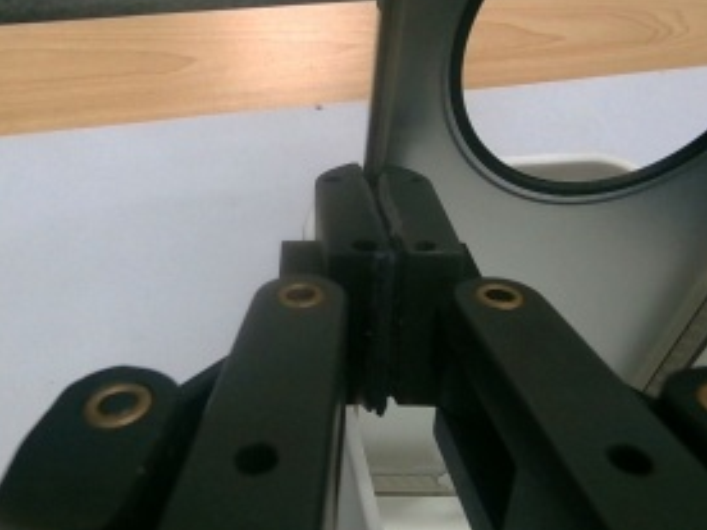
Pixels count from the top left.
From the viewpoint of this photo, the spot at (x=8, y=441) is 17.8 cm away.
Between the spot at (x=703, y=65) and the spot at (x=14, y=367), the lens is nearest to the spot at (x=14, y=367).
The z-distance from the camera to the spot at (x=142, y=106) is 27.9 cm.
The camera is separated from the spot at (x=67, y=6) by 113.7 cm.
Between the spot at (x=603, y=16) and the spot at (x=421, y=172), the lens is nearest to the spot at (x=421, y=172).
